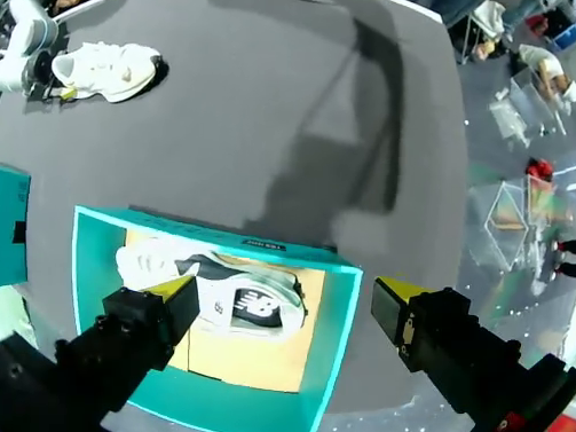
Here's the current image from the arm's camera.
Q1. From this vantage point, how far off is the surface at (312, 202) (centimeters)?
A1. 39 cm

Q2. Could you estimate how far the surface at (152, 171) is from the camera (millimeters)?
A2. 375 mm

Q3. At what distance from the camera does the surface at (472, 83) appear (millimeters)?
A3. 1214 mm

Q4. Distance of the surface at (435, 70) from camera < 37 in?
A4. yes

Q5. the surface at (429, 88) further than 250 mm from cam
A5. yes

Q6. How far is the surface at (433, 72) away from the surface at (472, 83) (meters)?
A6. 1.49 m

